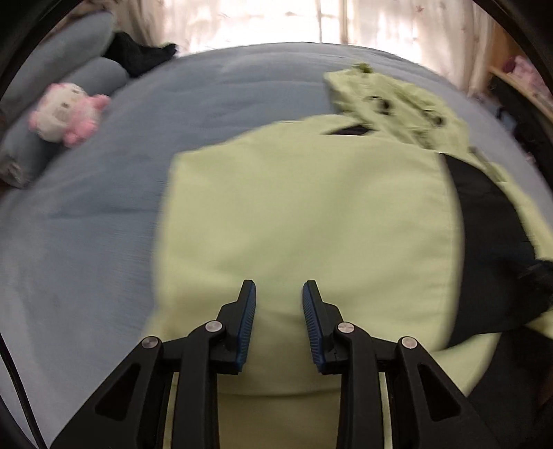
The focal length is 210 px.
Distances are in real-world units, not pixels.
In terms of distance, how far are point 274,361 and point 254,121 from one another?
250 millimetres

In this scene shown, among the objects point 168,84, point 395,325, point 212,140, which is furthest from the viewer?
point 168,84

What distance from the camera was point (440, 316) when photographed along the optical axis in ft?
0.305

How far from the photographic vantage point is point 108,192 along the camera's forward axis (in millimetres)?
181

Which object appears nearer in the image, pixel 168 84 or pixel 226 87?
pixel 226 87

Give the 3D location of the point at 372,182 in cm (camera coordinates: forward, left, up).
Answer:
(15.6, -7.7, 4.2)

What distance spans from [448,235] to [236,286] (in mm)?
150

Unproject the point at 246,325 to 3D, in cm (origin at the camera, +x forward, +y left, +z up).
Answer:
(8.5, 1.3, -3.9)

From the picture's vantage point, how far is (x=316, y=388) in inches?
3.33

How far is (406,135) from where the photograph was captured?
0.203m

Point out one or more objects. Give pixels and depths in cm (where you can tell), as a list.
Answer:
- wooden shelf (518, 86)
- blue bed (103, 207): 16.8 cm
- pale green jacket (304, 214): 13.5 cm
- dark garment (138, 53)

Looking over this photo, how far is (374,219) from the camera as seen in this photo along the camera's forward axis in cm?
13.3

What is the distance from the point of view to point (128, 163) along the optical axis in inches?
8.28

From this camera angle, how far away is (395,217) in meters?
0.131

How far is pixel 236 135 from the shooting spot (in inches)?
8.66

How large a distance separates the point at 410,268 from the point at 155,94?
21.34 inches

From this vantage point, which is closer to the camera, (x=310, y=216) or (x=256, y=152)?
(x=310, y=216)

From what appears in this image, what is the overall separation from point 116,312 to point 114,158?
22.7 centimetres
